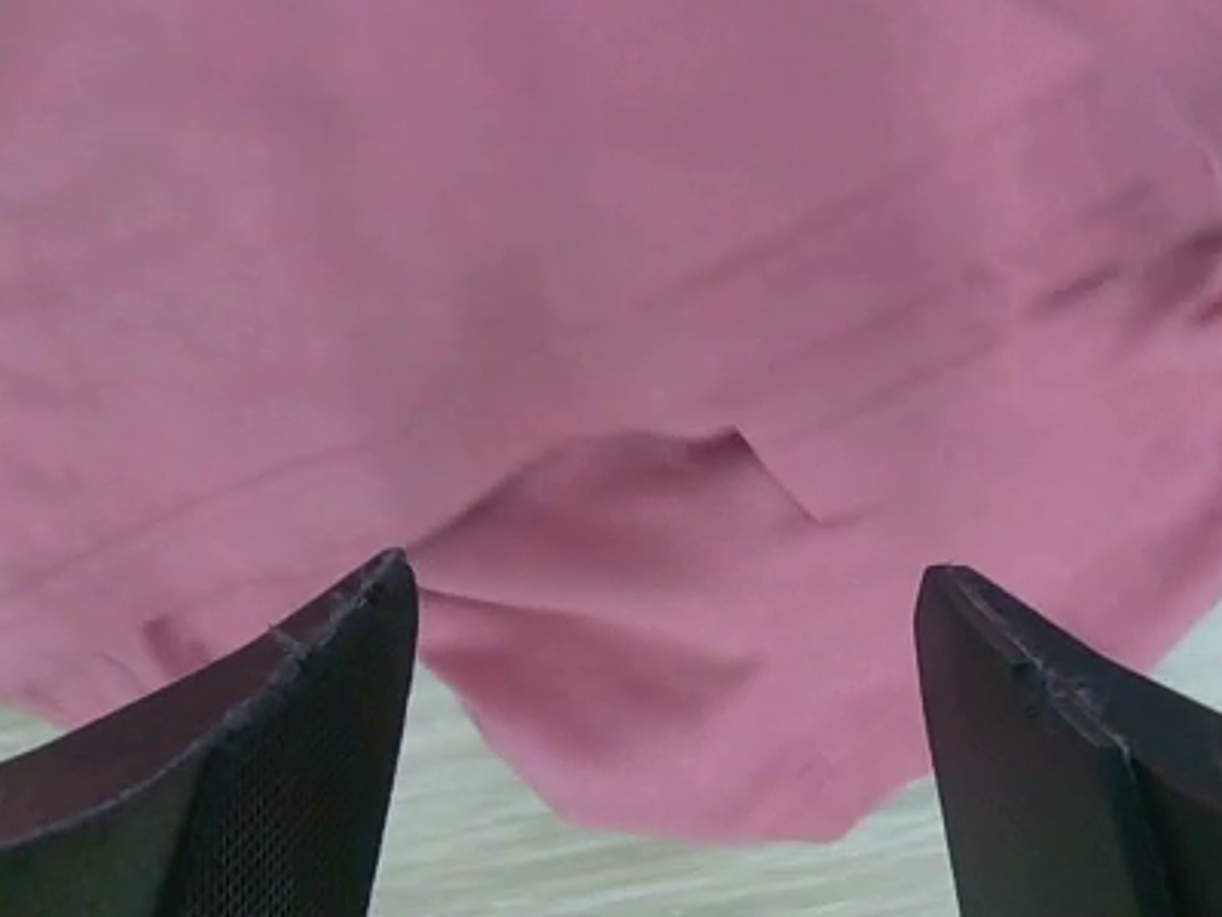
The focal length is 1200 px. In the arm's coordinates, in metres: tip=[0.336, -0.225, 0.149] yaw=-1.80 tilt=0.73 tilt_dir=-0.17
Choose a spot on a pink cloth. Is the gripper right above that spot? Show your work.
Pink cloth: pixel (682, 169)
Where the gripper would land: (708, 462)
Gap right in the picture: about -0.004 m
Gap up in the picture: about 0.057 m
Picture right, in the arm's axes = (cos(yaw), sin(yaw)) = (cos(-1.80), sin(-1.80)) = (-0.227, -0.974)
Picture up, in the arm's axes = (-sin(yaw), cos(yaw)) = (0.974, -0.227)
Move = gap right * picture right + gap up * picture up = -0.004 * (-0.227, -0.974) + 0.057 * (0.974, -0.227) = (0.056, -0.009) m
Goal = tip + move = (0.336, -0.225) + (0.056, -0.009) = (0.392, -0.234) m
Distance to move = sqrt(0.056^2 + (-0.009)^2) = 0.057 m
Lined up (within 0.02 m)? 0.057 >= 0.02, so no
